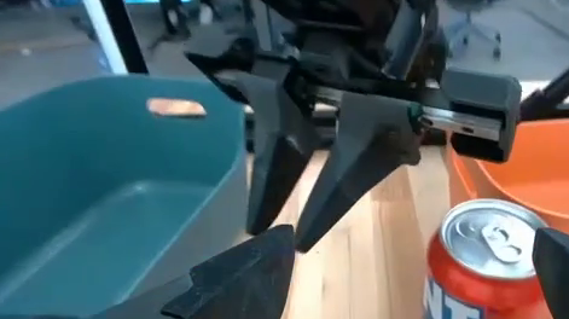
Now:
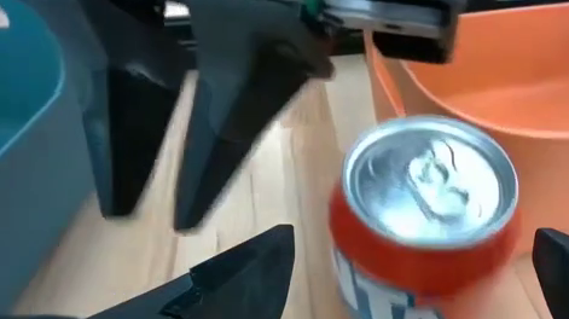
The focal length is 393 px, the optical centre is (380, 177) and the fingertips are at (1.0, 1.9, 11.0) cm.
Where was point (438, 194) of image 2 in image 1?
[501, 248]
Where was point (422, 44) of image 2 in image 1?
[487, 144]
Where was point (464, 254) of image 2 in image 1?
[517, 285]
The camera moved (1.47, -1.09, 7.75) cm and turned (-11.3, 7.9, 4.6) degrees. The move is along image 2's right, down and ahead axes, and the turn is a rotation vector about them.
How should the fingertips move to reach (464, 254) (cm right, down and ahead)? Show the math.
Same point in image 1: (517, 285)
Lens distortion: small
With the camera's turn undone = (517, 285) rotated by (11.3, -7.9, -4.6) degrees = (460, 194)
Disparity in y = 194 - 254 = -60 px
Pixels from centre = 194 - 177 = 17 px
Depth = (focal length · move down - pixels from centre · move ahead) / disparity = (393 · (-1.09) - 17 · 7.75) / (-60) = (-428.37 - 131.75) / (-60) = -560.12 / (-60) = 9.3 cm
Right of the camera = (x - centre x) · depth / focal length = (464 - 380) · 9.3 / 393 = 2.0 cm
Down from the camera = (y - centre y) · depth / focal length = (254 - 177) · 9.3 / 393 = 1.8 cm
Offset = (right, down, depth) - fingertips = (2.0, 1.8, 9.3) - (1.0, 1.9, 11.0) = (1.0, -0.1, -1.7) cm
Is that point where the fingertips would close? yes
